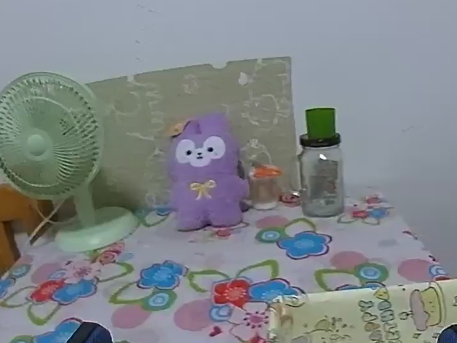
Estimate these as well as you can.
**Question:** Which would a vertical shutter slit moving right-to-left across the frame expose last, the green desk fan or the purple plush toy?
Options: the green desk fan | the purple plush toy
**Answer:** the green desk fan

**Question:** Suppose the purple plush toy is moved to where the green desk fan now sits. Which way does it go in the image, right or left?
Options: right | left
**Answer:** left

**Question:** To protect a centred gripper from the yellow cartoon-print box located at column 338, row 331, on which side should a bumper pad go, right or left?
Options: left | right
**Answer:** right

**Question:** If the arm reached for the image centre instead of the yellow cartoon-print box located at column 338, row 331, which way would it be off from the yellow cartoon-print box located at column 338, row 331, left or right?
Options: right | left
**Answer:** left

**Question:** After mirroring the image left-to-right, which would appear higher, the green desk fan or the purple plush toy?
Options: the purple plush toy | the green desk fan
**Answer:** the green desk fan

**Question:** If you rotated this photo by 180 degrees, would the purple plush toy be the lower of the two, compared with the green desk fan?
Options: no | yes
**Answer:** no

